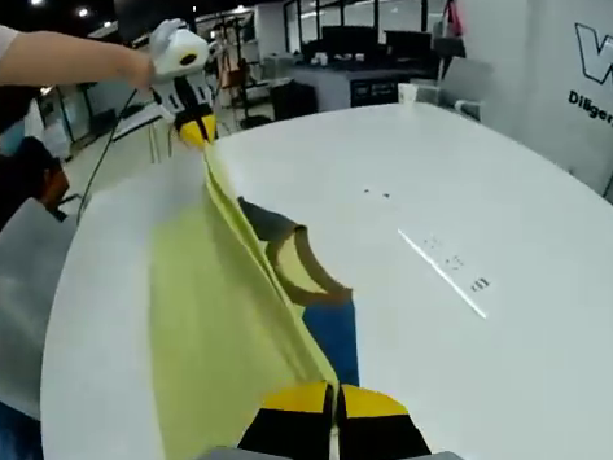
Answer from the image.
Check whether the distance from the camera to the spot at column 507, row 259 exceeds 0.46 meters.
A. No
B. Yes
A. No
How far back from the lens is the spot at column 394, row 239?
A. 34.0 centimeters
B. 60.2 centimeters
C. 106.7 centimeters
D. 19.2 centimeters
A. 34.0 centimeters
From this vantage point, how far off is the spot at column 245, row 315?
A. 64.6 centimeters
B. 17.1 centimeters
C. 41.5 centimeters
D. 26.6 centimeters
D. 26.6 centimeters
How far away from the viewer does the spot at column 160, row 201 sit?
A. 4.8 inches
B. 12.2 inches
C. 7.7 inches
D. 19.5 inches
D. 19.5 inches
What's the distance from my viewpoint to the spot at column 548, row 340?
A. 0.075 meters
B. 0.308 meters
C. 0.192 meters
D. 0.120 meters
C. 0.192 meters
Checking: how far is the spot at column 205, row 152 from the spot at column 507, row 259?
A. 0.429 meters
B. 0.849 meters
A. 0.429 meters
